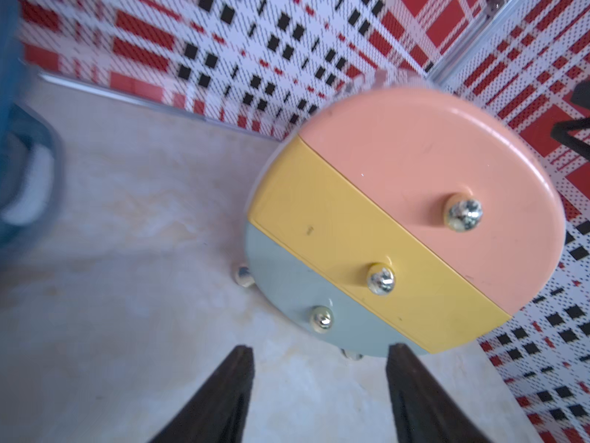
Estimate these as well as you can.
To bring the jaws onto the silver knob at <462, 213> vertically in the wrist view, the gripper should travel 2.3cm up.
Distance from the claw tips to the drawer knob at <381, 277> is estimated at 10.1cm.
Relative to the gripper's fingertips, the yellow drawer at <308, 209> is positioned 0.7cm to the left, 1.3cm up and 10.0cm forward.
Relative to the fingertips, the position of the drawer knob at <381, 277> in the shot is higher.
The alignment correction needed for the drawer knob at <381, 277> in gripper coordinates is 4.7cm to the right and 3.2cm down.
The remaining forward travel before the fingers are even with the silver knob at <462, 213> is 7.2cm.
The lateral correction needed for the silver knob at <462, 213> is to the right.
